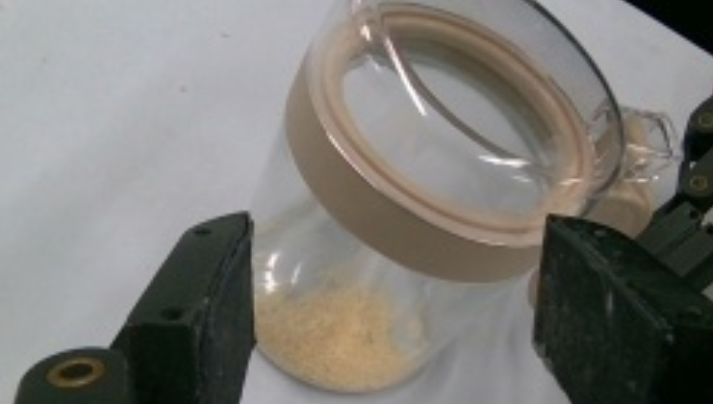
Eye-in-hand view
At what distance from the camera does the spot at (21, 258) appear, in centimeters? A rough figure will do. 19 centimeters
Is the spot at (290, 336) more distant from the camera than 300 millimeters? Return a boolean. false
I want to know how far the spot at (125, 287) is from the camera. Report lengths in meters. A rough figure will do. 0.20 meters
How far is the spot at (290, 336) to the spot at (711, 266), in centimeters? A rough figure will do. 13 centimeters
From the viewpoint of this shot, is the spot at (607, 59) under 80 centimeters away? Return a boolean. true
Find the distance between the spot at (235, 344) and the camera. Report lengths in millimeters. 89 millimeters
